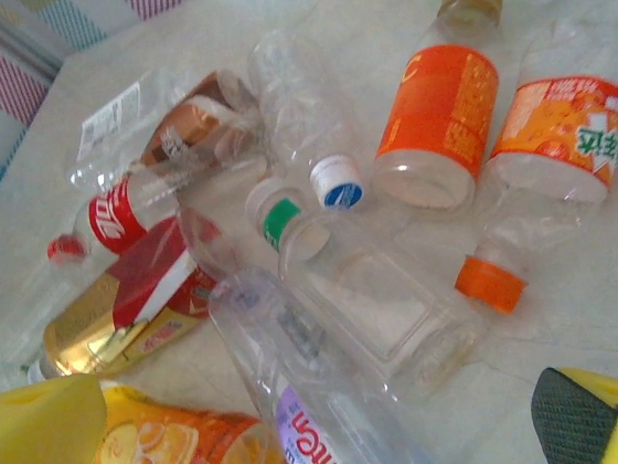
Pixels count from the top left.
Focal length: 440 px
Input: The red-and-yellow label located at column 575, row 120's position minus the fingertip position, in camera axes x right, y down, z forward, units of mm: what is it?
Output: 117, -84, 100
